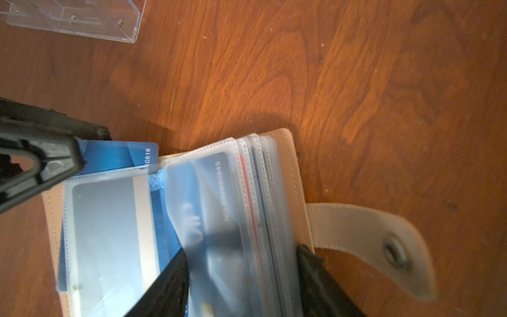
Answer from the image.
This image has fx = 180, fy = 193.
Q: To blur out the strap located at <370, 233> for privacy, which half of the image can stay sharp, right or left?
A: Left.
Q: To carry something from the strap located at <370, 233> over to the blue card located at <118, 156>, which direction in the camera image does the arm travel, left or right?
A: Left.
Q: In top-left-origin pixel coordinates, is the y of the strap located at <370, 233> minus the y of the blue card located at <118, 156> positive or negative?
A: Positive.
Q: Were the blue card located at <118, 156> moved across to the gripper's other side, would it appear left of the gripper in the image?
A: No.
